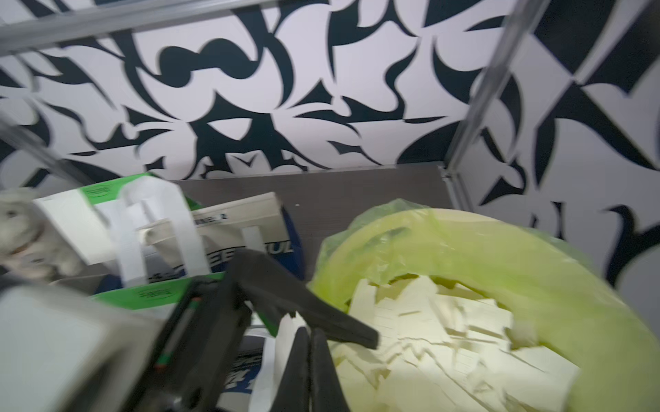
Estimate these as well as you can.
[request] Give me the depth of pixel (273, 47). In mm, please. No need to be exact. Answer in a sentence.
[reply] The camera is 456 mm from pixel (273, 47).
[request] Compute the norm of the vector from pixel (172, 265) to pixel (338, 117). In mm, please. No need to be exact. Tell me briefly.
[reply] Looks like 452 mm.
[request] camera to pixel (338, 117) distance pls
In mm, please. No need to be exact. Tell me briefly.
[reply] Looks like 567 mm.
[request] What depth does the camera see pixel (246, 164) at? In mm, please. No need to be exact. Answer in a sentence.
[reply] It's about 702 mm away.
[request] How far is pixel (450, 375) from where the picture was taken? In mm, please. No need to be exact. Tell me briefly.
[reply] Approximately 244 mm.
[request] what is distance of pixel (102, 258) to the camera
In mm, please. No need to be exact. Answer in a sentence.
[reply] The depth is 444 mm.
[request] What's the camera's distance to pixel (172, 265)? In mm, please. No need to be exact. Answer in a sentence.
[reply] It's about 355 mm away.
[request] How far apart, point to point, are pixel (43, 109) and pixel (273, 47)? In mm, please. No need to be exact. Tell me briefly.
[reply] Roughly 635 mm.
